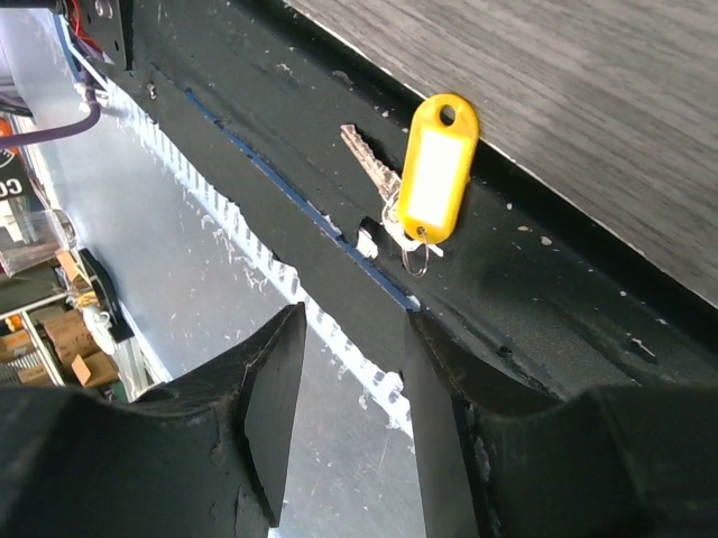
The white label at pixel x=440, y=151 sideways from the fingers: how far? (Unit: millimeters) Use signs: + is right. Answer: 27
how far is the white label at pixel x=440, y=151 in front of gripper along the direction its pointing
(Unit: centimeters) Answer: 3.0
